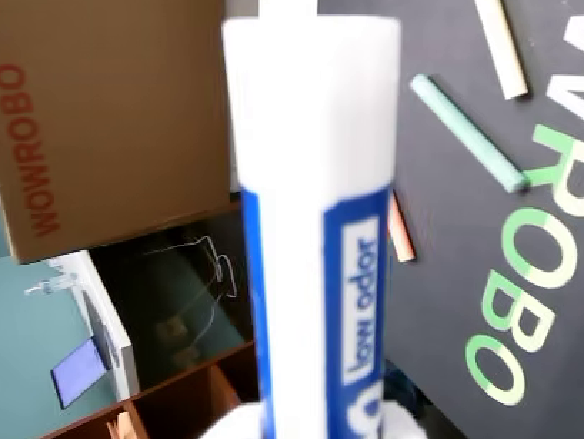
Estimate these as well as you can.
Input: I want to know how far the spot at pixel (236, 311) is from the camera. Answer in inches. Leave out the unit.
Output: 110.1
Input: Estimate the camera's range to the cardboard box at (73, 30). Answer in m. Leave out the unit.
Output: 0.412
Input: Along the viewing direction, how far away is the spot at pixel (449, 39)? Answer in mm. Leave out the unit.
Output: 241
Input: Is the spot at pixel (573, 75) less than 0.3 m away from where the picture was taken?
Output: Yes.
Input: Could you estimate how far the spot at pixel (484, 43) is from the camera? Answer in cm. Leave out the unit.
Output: 22.3
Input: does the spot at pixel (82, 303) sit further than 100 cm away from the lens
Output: Yes.
